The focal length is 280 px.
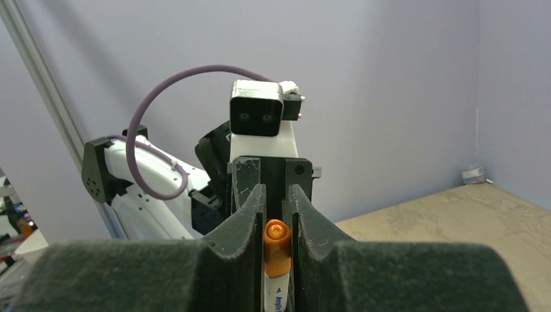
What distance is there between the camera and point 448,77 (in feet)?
2.470

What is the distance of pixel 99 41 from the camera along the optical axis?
0.607 m

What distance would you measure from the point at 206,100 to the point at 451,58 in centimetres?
64.8

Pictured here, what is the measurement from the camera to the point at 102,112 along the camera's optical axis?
65.5cm

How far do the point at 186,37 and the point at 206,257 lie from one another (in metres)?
0.690

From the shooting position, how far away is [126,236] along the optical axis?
2.342 ft

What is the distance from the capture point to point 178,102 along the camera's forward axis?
2.207ft

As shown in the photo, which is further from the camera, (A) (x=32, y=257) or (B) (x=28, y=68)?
(A) (x=32, y=257)

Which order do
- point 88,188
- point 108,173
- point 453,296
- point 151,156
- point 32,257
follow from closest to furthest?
point 453,296, point 151,156, point 108,173, point 88,188, point 32,257

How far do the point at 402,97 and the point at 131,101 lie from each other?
686 millimetres

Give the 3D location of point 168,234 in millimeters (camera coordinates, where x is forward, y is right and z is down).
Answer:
(463, -185, 124)

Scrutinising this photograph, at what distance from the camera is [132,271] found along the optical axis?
32mm

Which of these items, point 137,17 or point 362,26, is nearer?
point 137,17

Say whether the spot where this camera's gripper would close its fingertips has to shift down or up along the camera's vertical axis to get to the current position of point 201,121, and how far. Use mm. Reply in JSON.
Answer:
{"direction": "up", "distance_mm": 110}

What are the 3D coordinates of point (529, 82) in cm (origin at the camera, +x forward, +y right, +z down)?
(63.3, 57.0, -17.6)

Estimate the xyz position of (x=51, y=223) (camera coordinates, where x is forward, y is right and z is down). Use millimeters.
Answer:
(745, -618, 172)

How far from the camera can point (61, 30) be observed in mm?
591

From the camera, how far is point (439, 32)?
2.333 ft

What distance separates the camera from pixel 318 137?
0.753 meters

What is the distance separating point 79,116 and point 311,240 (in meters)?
0.759

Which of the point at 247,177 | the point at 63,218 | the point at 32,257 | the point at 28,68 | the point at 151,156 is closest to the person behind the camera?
the point at 247,177

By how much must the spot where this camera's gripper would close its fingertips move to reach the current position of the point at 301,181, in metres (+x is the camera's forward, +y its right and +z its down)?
(0.066, 0.018, 0.001)

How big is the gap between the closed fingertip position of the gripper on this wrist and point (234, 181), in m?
0.068

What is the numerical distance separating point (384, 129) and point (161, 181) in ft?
1.995

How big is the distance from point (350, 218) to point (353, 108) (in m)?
0.332

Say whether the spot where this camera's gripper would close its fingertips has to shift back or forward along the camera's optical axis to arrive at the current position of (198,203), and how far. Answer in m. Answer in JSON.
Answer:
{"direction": "forward", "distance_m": 0.194}

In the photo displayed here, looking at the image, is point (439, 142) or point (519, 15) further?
point (439, 142)
